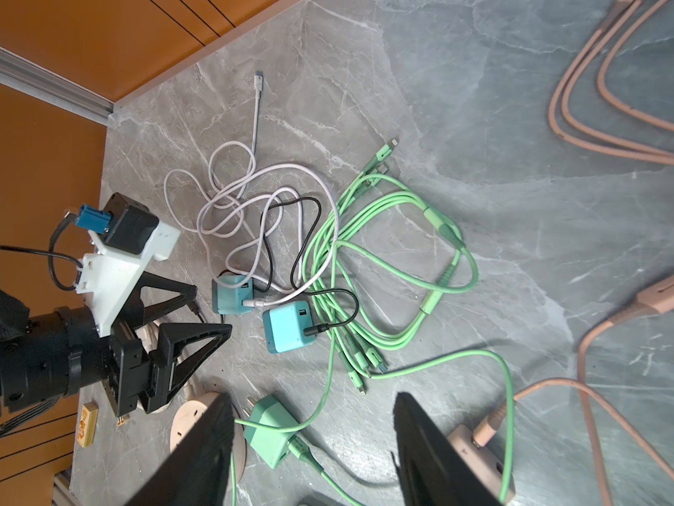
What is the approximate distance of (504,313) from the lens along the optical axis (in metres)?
0.220

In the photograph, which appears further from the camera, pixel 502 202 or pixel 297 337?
pixel 297 337

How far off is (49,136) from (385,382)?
29.53 inches

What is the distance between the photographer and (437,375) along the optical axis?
0.236m

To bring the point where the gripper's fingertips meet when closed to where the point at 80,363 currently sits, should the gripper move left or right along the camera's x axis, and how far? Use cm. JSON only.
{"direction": "left", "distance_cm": 17.3}

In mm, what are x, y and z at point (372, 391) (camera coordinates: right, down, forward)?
(30, 115, 259)

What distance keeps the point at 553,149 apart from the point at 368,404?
0.236 metres

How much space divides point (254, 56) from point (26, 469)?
2.655 feet

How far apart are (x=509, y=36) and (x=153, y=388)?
38.2cm

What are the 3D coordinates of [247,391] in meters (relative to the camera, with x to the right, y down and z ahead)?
(-0.105, 0.149, 0.324)

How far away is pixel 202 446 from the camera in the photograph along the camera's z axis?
2.73 inches

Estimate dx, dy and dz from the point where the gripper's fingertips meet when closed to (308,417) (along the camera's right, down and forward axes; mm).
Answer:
(-20, 105, 190)

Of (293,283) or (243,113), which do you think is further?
(243,113)

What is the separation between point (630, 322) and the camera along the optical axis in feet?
0.626

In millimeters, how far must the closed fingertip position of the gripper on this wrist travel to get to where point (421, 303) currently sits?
170

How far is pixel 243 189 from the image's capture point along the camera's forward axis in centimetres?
34.9

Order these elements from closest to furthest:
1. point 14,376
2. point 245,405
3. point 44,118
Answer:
point 14,376 < point 245,405 < point 44,118

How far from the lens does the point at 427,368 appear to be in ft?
0.786

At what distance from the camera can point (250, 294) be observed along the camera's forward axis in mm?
321

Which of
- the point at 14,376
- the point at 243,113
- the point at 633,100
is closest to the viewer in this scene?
the point at 14,376

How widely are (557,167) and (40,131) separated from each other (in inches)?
32.16

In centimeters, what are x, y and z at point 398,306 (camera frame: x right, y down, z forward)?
(5.2, 4.3, 25.4)

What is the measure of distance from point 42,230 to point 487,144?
2.469 ft

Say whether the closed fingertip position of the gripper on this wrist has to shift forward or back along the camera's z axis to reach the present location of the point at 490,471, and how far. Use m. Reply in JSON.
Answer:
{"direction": "forward", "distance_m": 0.100}

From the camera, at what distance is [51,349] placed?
179mm

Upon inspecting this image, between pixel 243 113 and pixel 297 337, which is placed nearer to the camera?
pixel 297 337

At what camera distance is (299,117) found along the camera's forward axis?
32.0 cm
